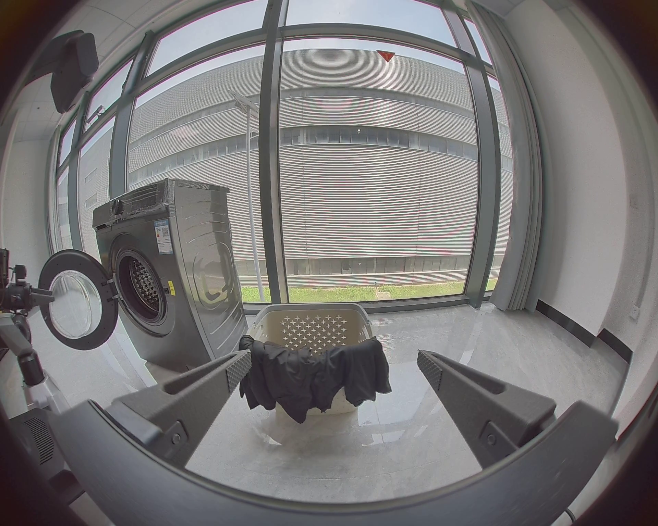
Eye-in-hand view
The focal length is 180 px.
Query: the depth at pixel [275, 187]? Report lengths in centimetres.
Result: I'd estimate 96.0 centimetres.
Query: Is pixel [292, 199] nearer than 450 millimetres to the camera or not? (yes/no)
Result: no
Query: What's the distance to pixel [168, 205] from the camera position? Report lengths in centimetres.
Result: Pixel [168, 205] sits about 41.0 centimetres away.
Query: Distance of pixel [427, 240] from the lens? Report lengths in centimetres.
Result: Looks like 113.8 centimetres.
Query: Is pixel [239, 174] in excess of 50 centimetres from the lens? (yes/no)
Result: yes
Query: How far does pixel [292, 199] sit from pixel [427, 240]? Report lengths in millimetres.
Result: Close to 935 millimetres.
